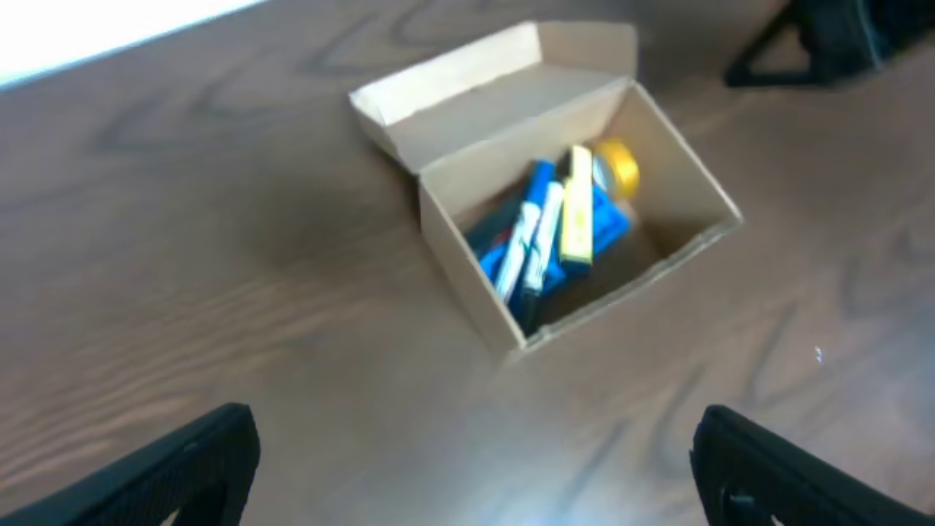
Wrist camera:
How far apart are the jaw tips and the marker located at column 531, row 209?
12 in.
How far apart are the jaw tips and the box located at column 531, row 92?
14 in.
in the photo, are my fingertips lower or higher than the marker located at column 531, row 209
Lower.
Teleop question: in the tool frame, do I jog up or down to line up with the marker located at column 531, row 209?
Down.
